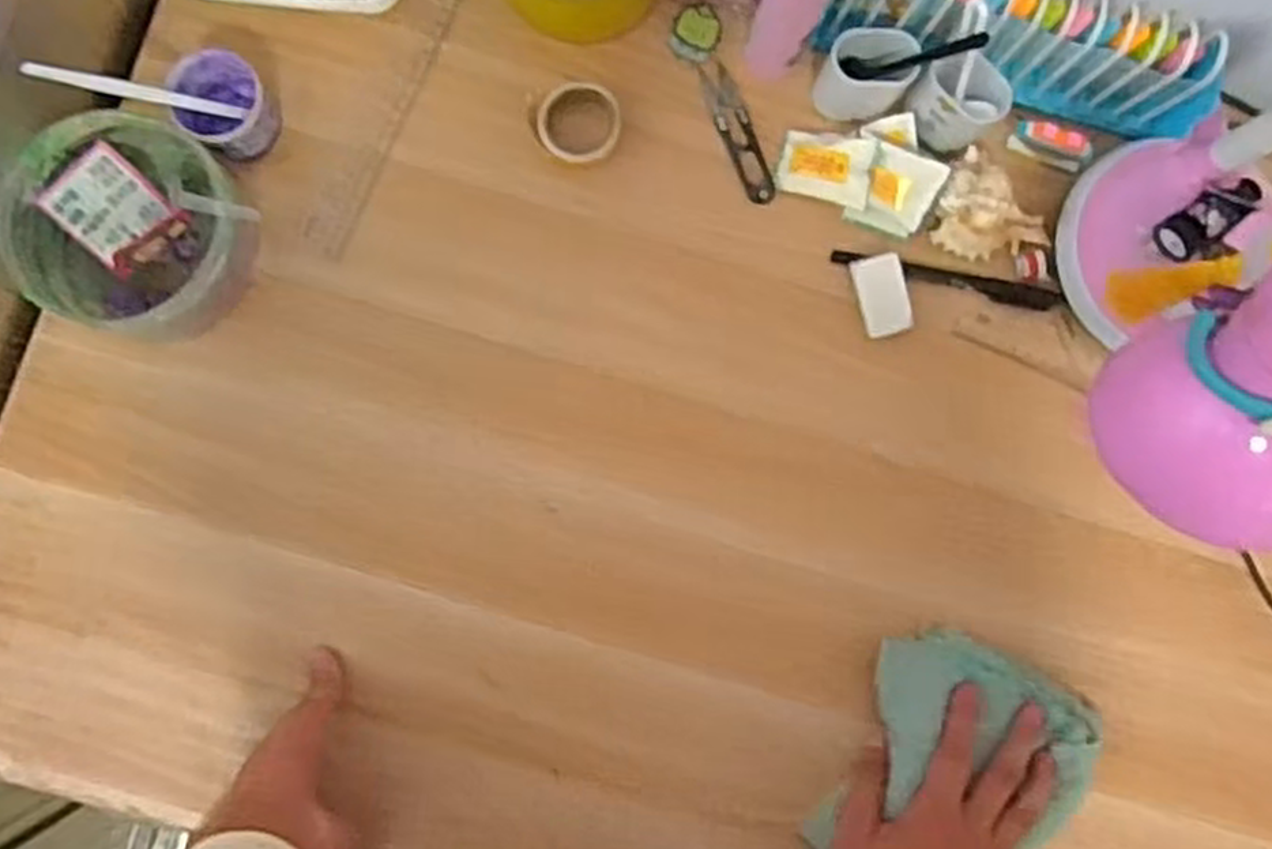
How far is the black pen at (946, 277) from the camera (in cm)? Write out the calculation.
Edges: (829, 255), (1064, 303)
Real size parallel to the image plane ≈ 14.7 cm
Apparent size = √((1064 - 829)² + (303 - 255)²) = 240 px
Focal length ≈ 1060 px
Distance from the camera = focal length × real size / apparent size = 1060 × 14.7 / 240 = 64.9 cm
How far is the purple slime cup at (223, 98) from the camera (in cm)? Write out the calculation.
Edges: (172, 116), (280, 117)
Real size parallel to the image plane ≈ 6.3 cm
Apparent size = √((280 - 172)² + (117 - 116)²) = 108 px
Distance from the camera = focal length × real size / apparent size = 1060 × 6.3 / 108 = 61.8 cm
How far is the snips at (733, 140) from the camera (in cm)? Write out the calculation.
Edges: (705, 60), (770, 203)
Real size parallel to the image plane ≈ 9.7 cm
Apparent size = √((770 - 705)² + (203 - 60)²) = 157 px
Distance from the camera = focal length × real size / apparent size = 1060 × 9.7 / 157 = 65.5 cm
